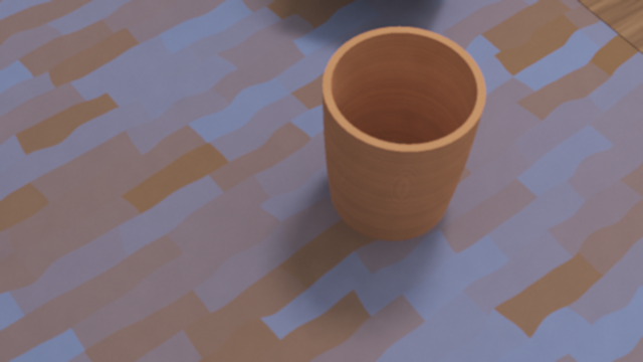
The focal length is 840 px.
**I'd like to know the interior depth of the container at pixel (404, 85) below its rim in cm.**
5.0 centimeters.

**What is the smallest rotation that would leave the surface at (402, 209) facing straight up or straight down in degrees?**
86°.

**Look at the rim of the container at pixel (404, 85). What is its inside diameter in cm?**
4.2 centimeters.

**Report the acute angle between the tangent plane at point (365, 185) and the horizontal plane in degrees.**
87°.

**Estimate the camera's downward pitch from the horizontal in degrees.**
56°.

